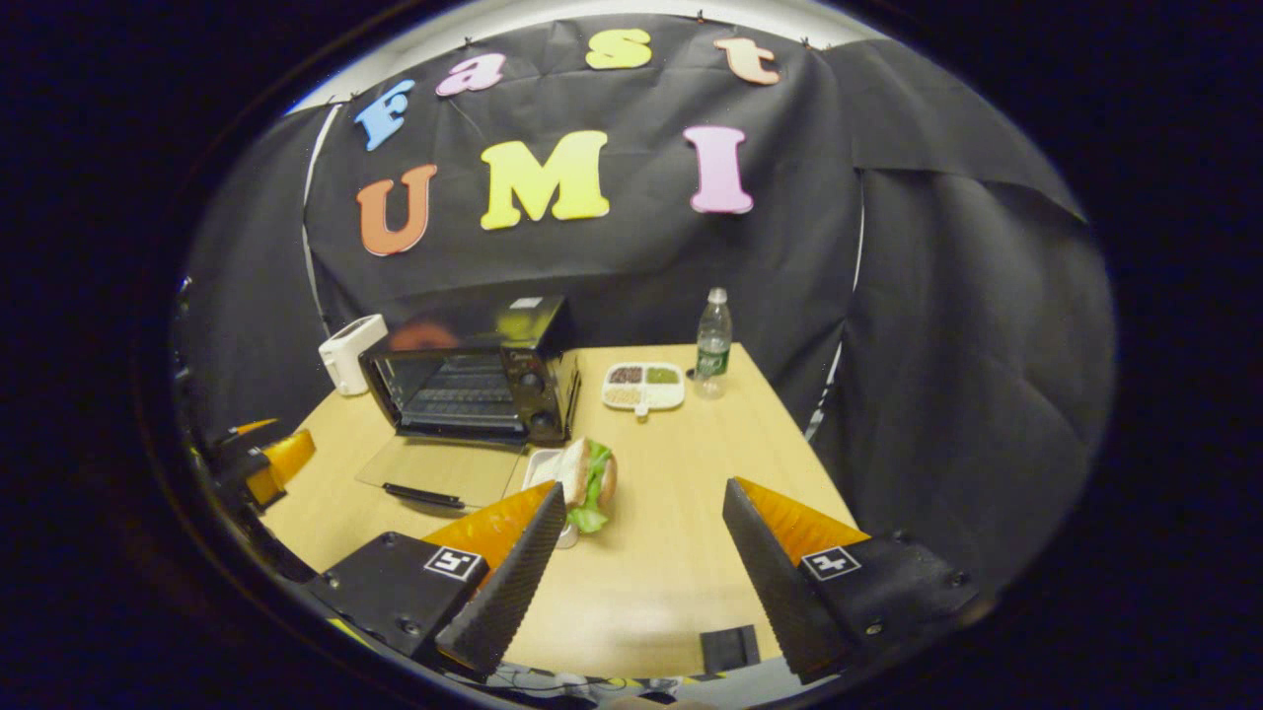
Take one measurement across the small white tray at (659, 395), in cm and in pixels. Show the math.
Real span ≈ 15.8 cm
Edges: (603, 385), (684, 385)
Span in the image = 684 - 603 = 81 px
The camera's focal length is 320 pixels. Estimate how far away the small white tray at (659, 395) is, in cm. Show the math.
Distance = focal length * real span / span in the image = 320 * 15.8 / 81 = 62.4 cm
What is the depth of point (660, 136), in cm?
59.9
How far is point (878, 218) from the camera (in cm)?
55.7
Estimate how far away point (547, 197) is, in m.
0.686
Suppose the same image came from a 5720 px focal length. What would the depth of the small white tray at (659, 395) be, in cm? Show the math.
Distance = focal length * real span / span in the image = 5720 * 15.8 / 81 = 1115.8 cm
